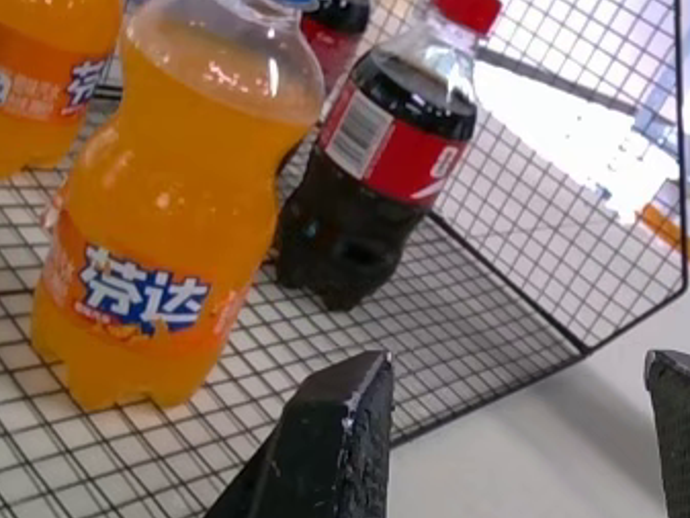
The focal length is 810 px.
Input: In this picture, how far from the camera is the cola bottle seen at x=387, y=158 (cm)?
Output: 33.6 cm.
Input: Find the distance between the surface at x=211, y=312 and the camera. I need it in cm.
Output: 25.3 cm.
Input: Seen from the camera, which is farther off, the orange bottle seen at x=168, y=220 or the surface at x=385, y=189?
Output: The surface at x=385, y=189.
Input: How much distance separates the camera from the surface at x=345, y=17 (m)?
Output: 0.396 m.
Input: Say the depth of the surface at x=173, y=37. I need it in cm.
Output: 22.4 cm.
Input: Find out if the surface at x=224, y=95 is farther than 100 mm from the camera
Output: Yes.
